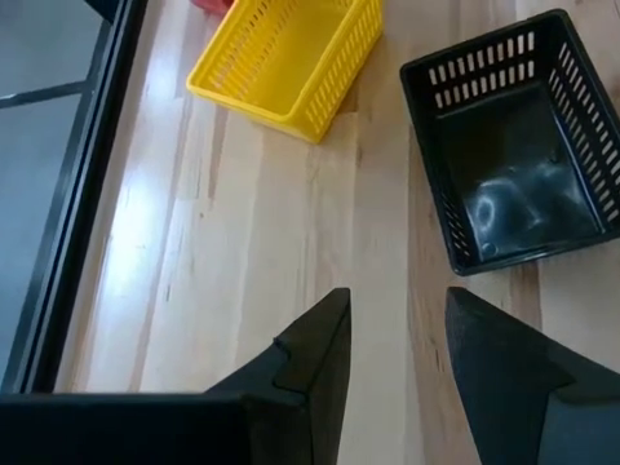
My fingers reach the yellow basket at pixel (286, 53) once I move 0.09 m to the left, 0.08 m up and 0.34 m forward.
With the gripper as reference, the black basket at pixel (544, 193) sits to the right.
